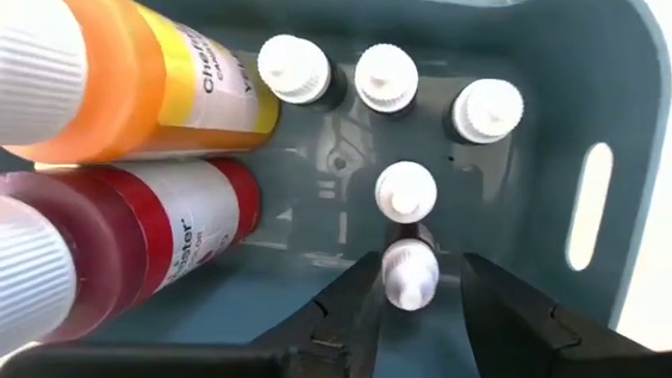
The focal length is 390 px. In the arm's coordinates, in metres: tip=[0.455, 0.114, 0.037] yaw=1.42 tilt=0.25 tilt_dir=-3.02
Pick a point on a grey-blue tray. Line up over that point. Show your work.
Grey-blue tray: at (630, 103)
Spot straight below the gripper: (420, 269)
Gap right in the image ≈ 0.047 m
Gap up in the image ≈ 0.044 m
Image right, in the arm's axes = (cos(yaw), sin(yaw)) = (cos(1.42), sin(1.42)) = (0.150, 0.989)
Image up, in the arm's axes = (-sin(yaw), cos(yaw)) = (-0.989, 0.150)
Move = gap right × image right + gap up × image up = 0.047 × (0.150, 0.989) + 0.044 × (-0.989, 0.150) = (-0.036, 0.053) m
Goal = tip + move = (0.455, 0.114) + (-0.036, 0.053) = (0.419, 0.167) m
Length of the move = √((-0.036)² + 0.053²) = 0.064 m
Lined up already (within 0.02 m)? 0.064 ≥ 0.02, so no
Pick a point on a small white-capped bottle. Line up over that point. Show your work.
Small white-capped bottle: at (409, 273)
Spot straight below the gripper: (420, 269)
Gap right in the image ≈ -0.003 m
Gap up in the image ≈ 0.000 m
Image right, in the arm's axes = (cos(yaw), sin(yaw)) = (cos(1.42), sin(1.42)) = (0.150, 0.989)
Image up, in the arm's axes = (-sin(yaw), cos(yaw)) = (-0.989, 0.150)
Move = gap right × image right + gap up × image up = -0.003 × (0.150, 0.989) + 0.000 × (-0.989, 0.150) = (0.000, -0.003) m
Goal = tip + move = (0.455, 0.114) + (0.000, -0.003) = (0.455, 0.111) m
Length of the move = √(0.000² + (-0.003)²) = 0.003 m
Lined up already (within 0.02 m)? 0.003 < 0.02, so yes
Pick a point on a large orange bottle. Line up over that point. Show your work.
Large orange bottle: at (155, 66)
Spot straight below the gripper: (420, 269)
Gap right in the image ≈ -0.051 m
Gap up in the image ≈ 0.048 m
Image right, in the arm's axes = (cos(yaw), sin(yaw)) = (cos(1.42), sin(1.42)) = (0.150, 0.989)
Image up, in the arm's axes = (-sin(yaw), cos(yaw)) = (-0.989, 0.150)
Move = gap right × image right + gap up × image up = -0.051 × (0.150, 0.989) + 0.048 × (-0.989, 0.150) = (-0.055, -0.043) m
Goal = tip + move = (0.455, 0.114) + (-0.055, -0.043) = (0.400, 0.071) m
Length of the move = √((-0.055)² + (-0.043)²) = 0.070 m
Lined up already (within 0.02 m)? 0.070 ≥ 0.02, so no
